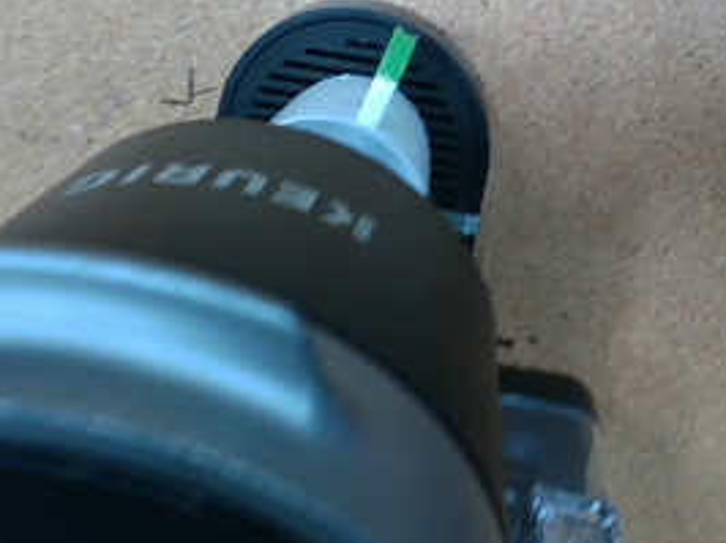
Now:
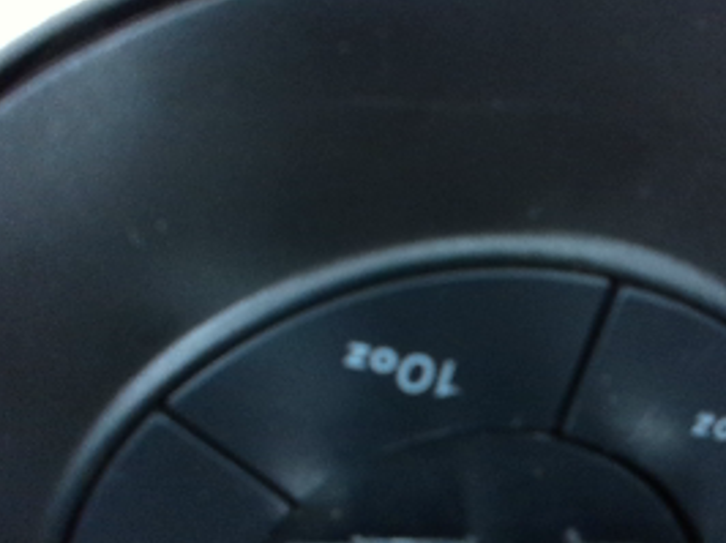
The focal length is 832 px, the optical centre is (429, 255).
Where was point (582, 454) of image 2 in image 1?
out of view
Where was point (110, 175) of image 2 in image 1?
out of view
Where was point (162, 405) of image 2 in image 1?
out of view
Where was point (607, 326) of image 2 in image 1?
out of view
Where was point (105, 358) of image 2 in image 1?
out of view
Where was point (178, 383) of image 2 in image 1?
out of view
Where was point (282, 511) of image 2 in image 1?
out of view
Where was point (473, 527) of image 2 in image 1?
out of view
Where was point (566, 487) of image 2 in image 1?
out of view
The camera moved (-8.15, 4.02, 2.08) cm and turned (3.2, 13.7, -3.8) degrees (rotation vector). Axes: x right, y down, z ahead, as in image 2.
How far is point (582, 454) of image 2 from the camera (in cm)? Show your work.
Match in image 1: out of view, so can't triangulate
Estimated depth ≈ 6.4 cm
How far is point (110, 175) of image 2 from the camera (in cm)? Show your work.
Match in image 1: out of view, so can't triangulate
Estimated depth ≈ 5.2 cm
